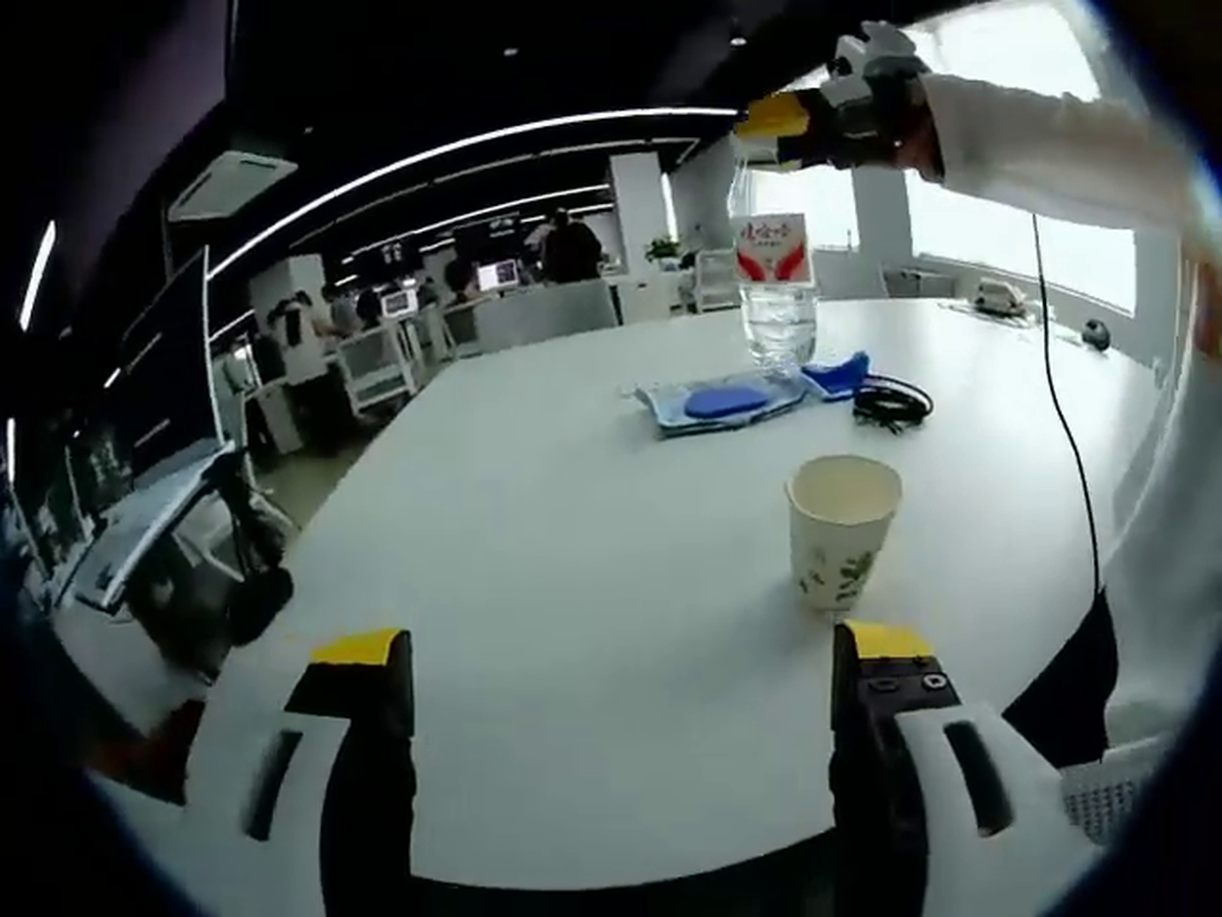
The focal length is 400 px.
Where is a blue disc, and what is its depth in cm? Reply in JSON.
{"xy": [736, 400], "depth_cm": 49.1}
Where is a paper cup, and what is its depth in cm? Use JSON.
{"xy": [842, 495], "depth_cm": 22.7}
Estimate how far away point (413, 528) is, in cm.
37.0
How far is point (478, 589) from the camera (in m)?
0.28
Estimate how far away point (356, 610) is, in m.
0.27
